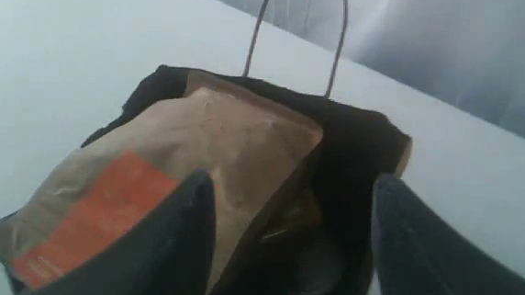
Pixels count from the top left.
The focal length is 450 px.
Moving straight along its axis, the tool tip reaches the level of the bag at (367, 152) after 21.1cm.
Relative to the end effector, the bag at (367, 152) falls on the right.
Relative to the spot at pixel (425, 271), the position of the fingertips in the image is higher.
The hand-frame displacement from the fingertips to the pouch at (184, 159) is 6.7cm to the left, 7.3cm down and 15.3cm forward.
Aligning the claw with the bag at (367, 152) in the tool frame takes 6.1cm to the right and 10.0cm down.
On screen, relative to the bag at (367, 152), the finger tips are lower.
